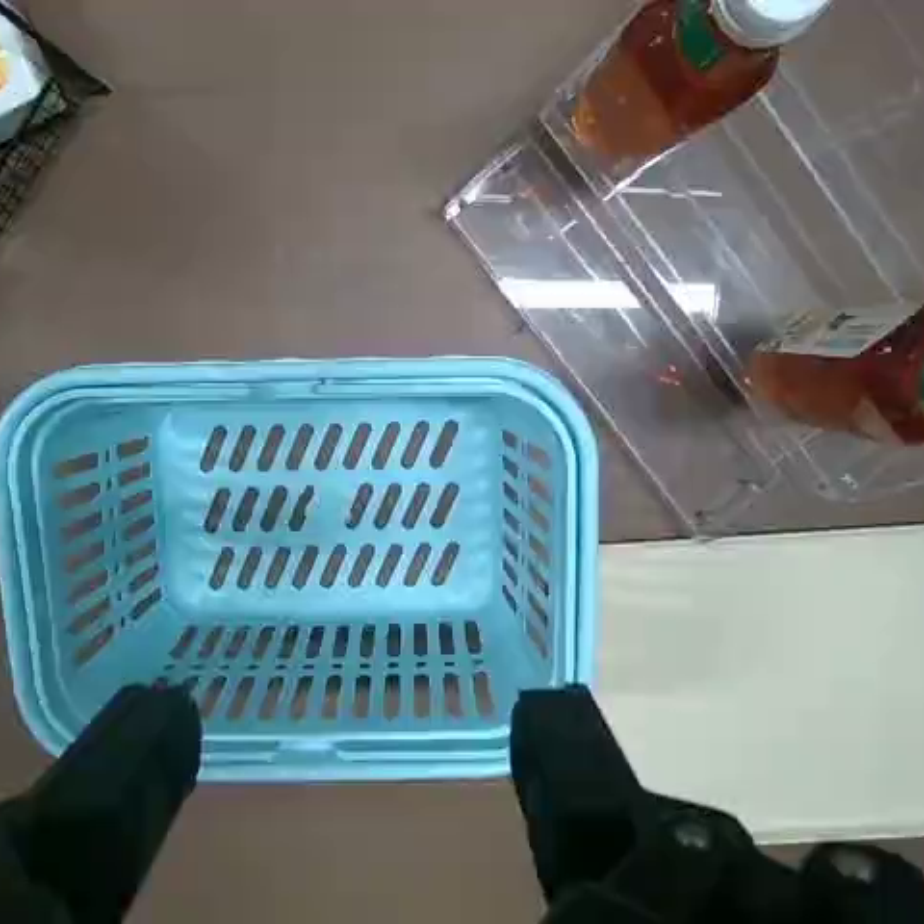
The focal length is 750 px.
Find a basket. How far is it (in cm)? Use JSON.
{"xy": [345, 547], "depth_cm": 58.1}
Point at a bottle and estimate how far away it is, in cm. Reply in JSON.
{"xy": [909, 374], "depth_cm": 34.0}
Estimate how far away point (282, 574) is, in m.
0.59
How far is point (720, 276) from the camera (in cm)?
54.3
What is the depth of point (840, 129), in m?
0.53
